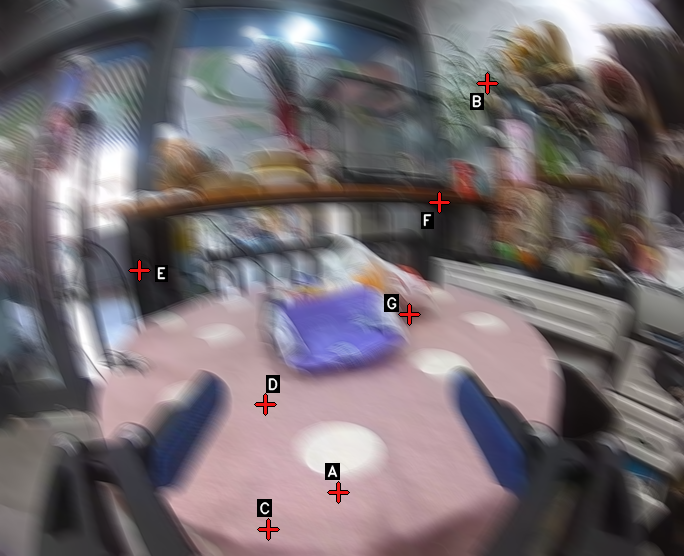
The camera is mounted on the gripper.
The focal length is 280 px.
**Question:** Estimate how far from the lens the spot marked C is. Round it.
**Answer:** About 0.13m.

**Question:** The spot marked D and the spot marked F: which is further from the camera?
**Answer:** The spot marked F.

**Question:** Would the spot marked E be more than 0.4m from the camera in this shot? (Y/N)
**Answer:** Y.

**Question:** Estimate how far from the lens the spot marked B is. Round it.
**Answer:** About 1.07m.

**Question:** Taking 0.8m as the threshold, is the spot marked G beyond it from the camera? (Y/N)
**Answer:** N.

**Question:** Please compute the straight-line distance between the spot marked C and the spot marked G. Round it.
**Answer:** About 0.45m.

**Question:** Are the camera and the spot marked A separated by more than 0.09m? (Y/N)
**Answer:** Y.

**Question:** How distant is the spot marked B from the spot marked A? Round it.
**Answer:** About 1.67m.

